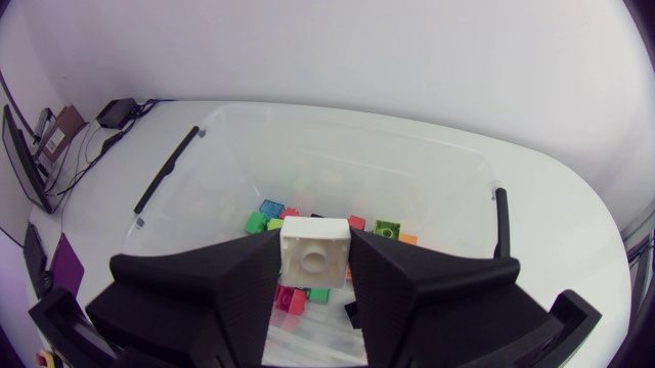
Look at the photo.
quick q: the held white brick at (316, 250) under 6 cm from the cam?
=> no
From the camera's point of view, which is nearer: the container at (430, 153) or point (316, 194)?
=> the container at (430, 153)
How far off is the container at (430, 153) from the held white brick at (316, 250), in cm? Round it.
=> 13 cm
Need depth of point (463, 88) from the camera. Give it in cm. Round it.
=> 36 cm
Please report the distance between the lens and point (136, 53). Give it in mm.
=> 492 mm
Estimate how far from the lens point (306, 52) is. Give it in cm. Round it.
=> 41 cm
